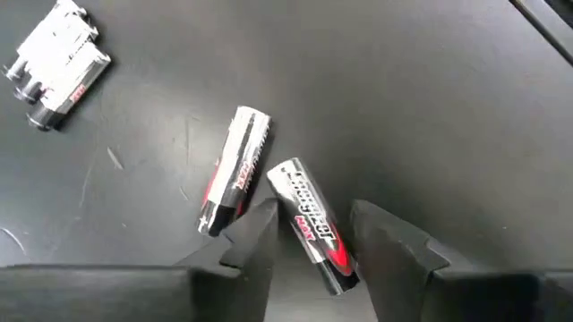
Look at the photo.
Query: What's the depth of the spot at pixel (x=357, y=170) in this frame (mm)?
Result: The depth is 111 mm.
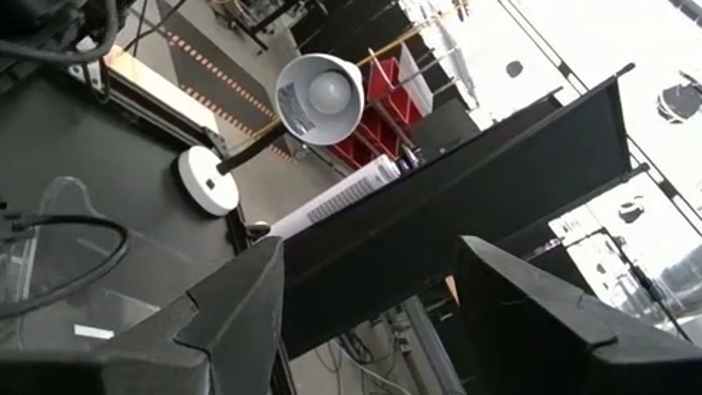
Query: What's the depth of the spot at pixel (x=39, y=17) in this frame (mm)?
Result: The depth is 220 mm.
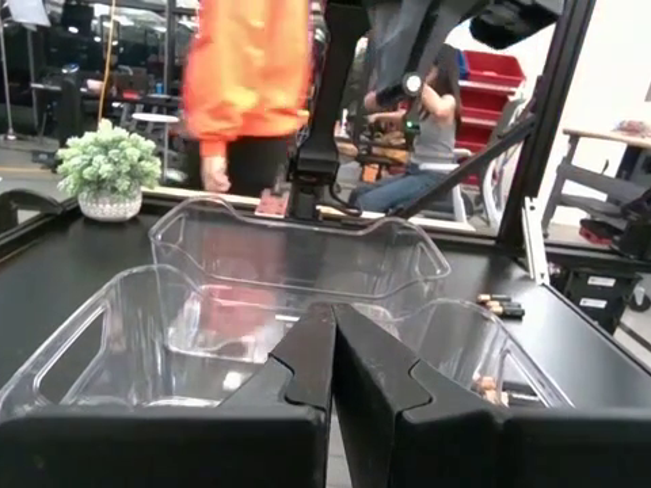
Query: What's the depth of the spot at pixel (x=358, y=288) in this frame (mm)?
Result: The depth is 570 mm.
